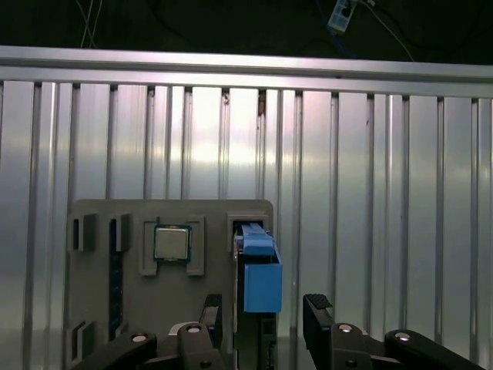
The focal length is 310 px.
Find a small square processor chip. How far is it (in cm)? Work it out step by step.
Pixel: (171, 243)
Edge pixels: (155, 243), (189, 243)
Size in the image = 189 − 155 = 34 px
Actual size ≈ 3.4 cm
Distance from the camera = focal length × actual size / size in the image = 310 × 3.4 / 34 = 31.0 cm
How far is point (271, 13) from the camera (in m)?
1.16
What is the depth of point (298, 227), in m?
0.33
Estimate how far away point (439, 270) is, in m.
0.34
